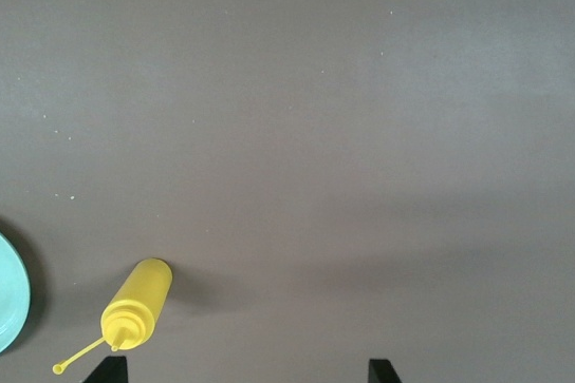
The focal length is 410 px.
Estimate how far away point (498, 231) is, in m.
0.533
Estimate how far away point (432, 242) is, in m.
0.528
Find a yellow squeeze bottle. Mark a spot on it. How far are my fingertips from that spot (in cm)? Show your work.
Where the fingertips would meet: at (252, 367), depth ≈ 16.4 cm
Yellow squeeze bottle: at (130, 317), depth ≈ 36.3 cm
Forward = object depth - fingertip depth = 36.3 - 16.4 = 19.9 cm
Right of the fingertips ≈ -12.2 cm
Down from the fingertips ≈ 2.8 cm
Distance = sqrt(forward^2 + right^2 + down^2) = sqrt(19.9^2 + (-12.2)^2 + 2.8^2) = 23.5 cm
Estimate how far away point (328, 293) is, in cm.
53.0
